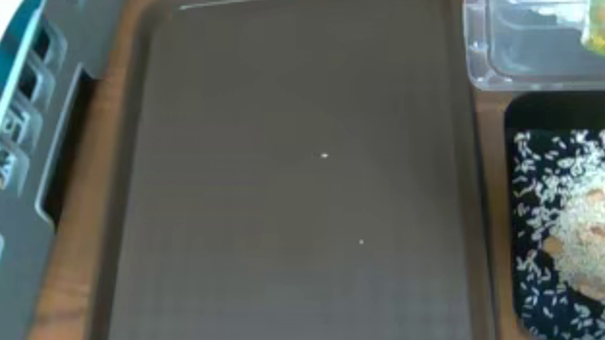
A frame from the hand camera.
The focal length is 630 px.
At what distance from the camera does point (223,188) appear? 20.6in
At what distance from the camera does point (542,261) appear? 17.9in
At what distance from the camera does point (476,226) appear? 18.7in
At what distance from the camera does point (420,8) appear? 22.7in
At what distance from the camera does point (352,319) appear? 18.0in
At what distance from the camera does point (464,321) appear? 17.5in
